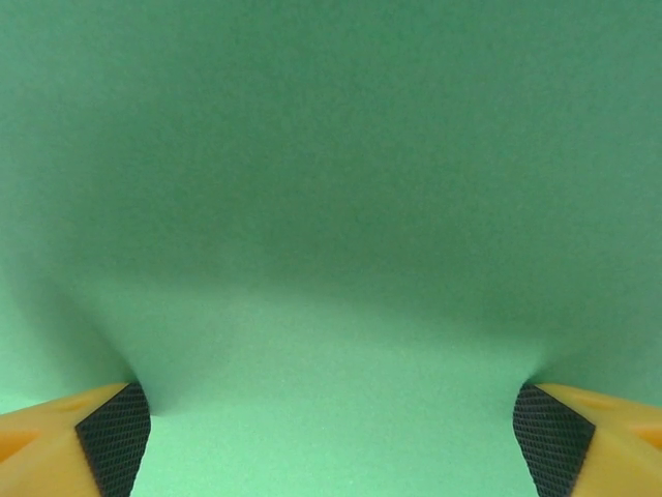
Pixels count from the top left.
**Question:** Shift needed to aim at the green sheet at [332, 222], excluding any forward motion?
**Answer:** To aim the arm at the green sheet at [332, 222], jog it 0.0 in left and 1.8 in up.

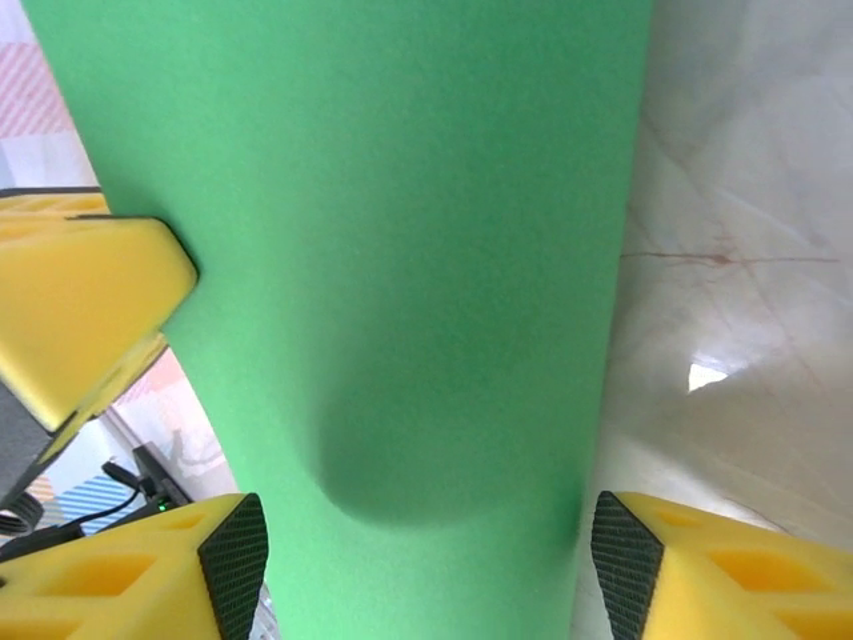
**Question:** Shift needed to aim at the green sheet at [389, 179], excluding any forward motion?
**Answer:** To aim the arm at the green sheet at [389, 179], jog it 0.2 in left and 2.2 in up.

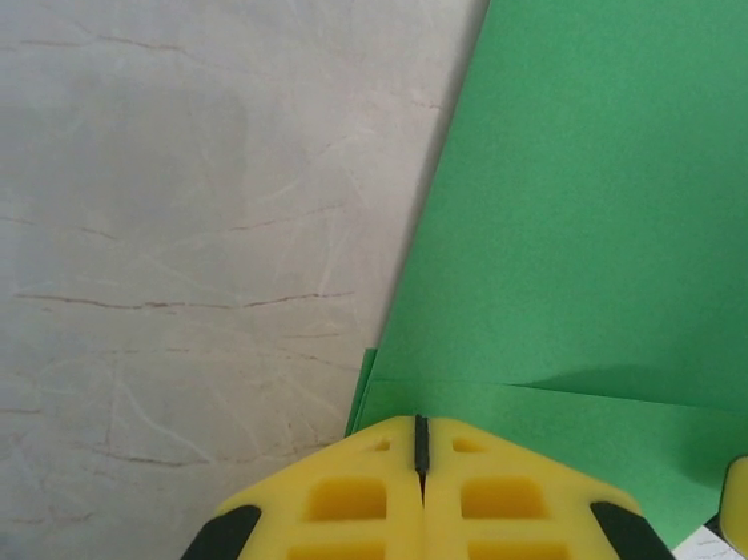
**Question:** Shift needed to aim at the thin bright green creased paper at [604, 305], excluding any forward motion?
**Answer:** To aim the arm at the thin bright green creased paper at [604, 305], jog it 1.6 in right and 0.5 in up.

